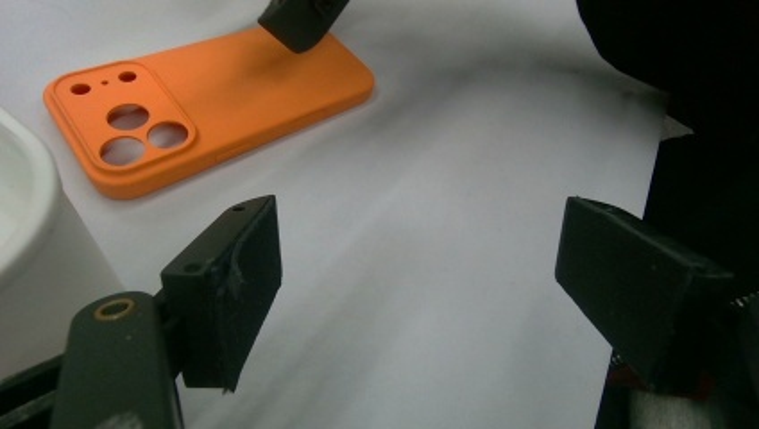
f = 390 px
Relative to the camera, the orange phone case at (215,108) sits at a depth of 19 cm.
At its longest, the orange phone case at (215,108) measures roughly 15 cm.
